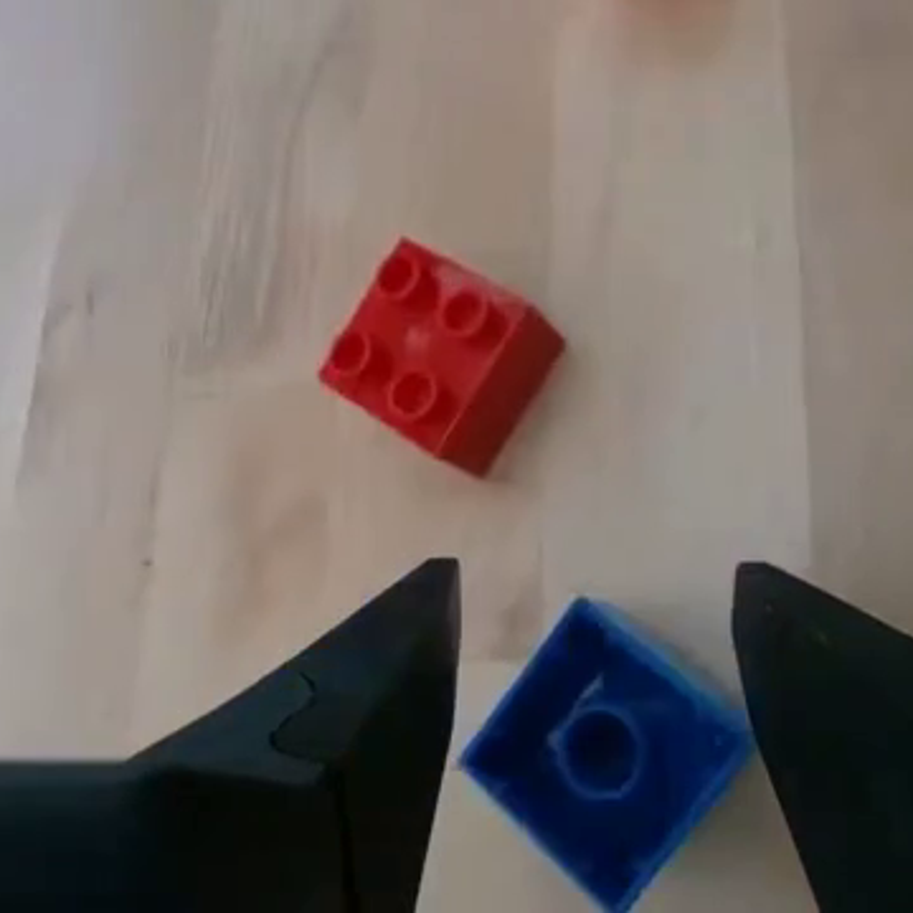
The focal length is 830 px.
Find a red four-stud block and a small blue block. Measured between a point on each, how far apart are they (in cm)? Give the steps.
Red four-stud block: pixel (440, 356), depth ~ 14.3 cm
Small blue block: pixel (597, 746), depth ~ 12.6 cm
Offset across the image ~ 6.7 cm
Depth offset = 14.3 - 12.6 = 1.7 cm
Total distance = sqrt(offset across the image**2 + depth offset**2) = sqrt(6.7**2 + 1.7**2) = 6.9 cm
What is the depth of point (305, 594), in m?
0.165
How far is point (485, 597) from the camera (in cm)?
15.0
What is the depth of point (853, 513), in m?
0.130
